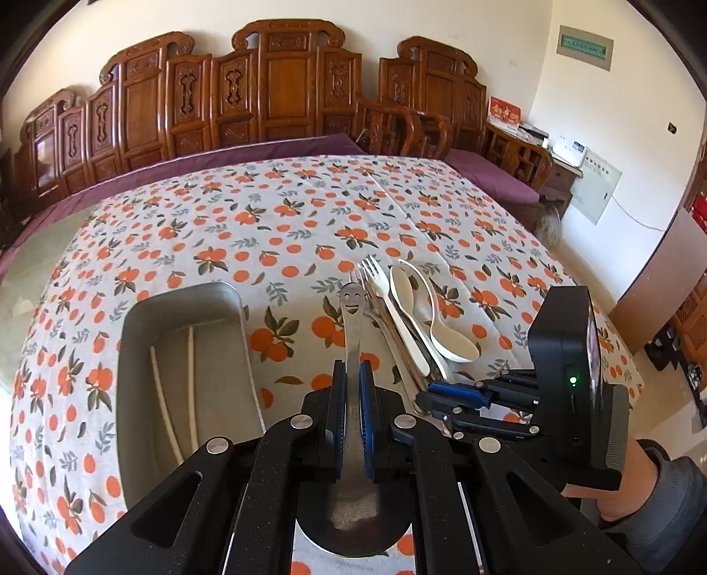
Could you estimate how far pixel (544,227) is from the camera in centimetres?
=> It's roughly 140.1 centimetres from the lens.
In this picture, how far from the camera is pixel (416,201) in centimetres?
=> About 49.1 centimetres from the camera.
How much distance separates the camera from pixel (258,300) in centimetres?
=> About 28.8 centimetres.
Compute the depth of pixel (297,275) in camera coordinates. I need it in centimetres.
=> Pixel (297,275) sits about 32.1 centimetres away.
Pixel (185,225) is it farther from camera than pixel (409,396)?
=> Yes.
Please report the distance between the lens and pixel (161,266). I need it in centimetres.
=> Estimated at 30.7 centimetres.
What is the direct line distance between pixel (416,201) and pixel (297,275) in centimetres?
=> roughly 30.0 centimetres
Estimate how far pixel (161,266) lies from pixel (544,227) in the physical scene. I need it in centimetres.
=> 191.3 centimetres
